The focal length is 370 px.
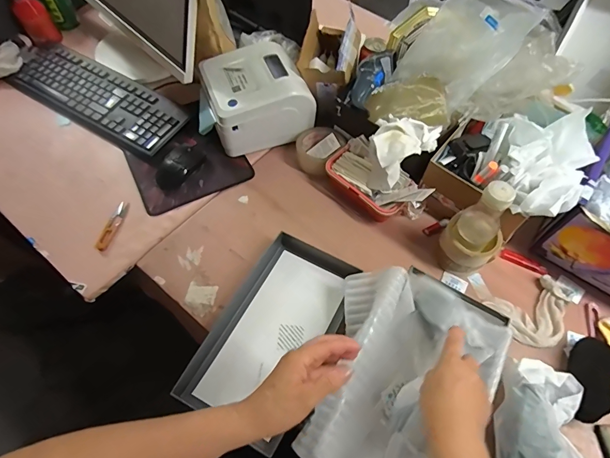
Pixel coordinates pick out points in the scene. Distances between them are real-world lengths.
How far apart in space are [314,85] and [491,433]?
65.8cm

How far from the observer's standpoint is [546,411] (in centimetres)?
47.4

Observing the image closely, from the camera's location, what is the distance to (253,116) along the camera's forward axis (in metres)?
0.694

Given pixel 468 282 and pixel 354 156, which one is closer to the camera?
pixel 468 282

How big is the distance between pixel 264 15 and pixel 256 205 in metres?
0.450

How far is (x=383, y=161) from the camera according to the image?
630mm

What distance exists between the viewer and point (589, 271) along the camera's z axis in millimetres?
619

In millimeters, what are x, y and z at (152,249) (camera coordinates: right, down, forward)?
(-271, 35, 666)

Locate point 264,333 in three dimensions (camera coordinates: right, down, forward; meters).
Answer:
(-0.065, 0.168, 0.602)

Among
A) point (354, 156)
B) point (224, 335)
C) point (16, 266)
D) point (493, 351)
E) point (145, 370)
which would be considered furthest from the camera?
point (145, 370)

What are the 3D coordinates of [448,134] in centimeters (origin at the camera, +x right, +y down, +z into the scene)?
(26.2, -17.3, 66.6)

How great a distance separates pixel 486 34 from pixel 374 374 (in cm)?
57.9

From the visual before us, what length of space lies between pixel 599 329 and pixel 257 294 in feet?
1.850

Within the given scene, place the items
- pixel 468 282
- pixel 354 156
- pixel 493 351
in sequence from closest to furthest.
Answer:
pixel 493 351, pixel 468 282, pixel 354 156

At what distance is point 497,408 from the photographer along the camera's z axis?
1.735 ft

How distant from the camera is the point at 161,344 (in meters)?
1.411

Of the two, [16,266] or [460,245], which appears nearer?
[460,245]

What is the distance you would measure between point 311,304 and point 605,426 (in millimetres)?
469

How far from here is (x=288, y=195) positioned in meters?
0.743

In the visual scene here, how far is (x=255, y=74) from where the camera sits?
2.323 feet

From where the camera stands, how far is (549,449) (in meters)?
0.447

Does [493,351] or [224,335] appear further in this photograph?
[224,335]

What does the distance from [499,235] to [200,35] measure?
641 mm
